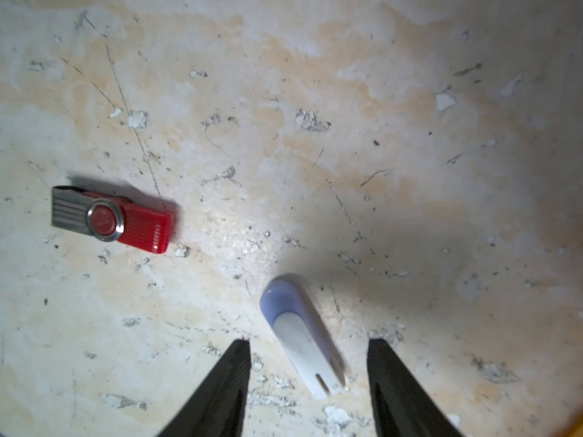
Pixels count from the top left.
the white flash drive @ (300,332) distance from lens	11.4cm.
camera depth of the point at (409,161)	9.9cm.
the point at (255,319) depth from viewpoint	12.4cm.
the point at (52,97) distance to camera	11.3cm.
the point at (261,297) depth value	11.8cm.
